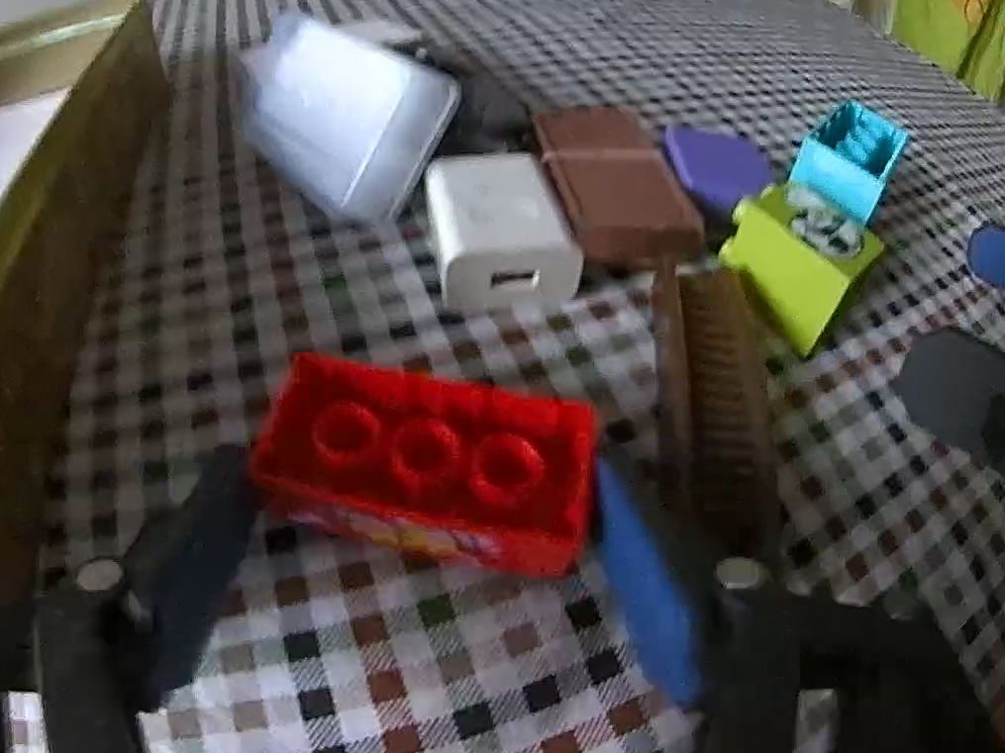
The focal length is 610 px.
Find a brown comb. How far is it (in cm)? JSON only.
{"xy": [719, 387], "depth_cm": 12.9}
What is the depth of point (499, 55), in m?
0.28
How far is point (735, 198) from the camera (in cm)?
17.4
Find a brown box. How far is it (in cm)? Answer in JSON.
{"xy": [615, 199], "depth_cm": 17.1}
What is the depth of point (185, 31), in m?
0.33
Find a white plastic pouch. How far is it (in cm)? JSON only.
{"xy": [348, 120], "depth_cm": 17.3}
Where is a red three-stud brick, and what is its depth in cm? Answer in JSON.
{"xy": [427, 466], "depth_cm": 11.0}
